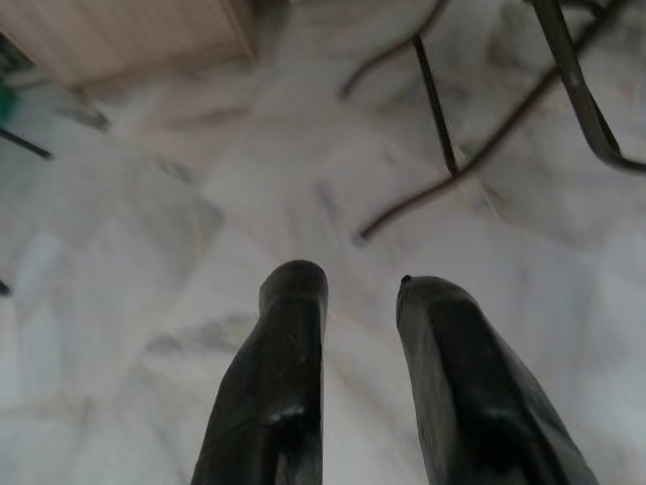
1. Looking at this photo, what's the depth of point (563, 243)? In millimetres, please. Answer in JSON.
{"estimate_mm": 794}
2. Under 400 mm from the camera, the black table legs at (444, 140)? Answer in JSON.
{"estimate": false}
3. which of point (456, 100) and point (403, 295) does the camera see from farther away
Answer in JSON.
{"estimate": "point (456, 100)"}
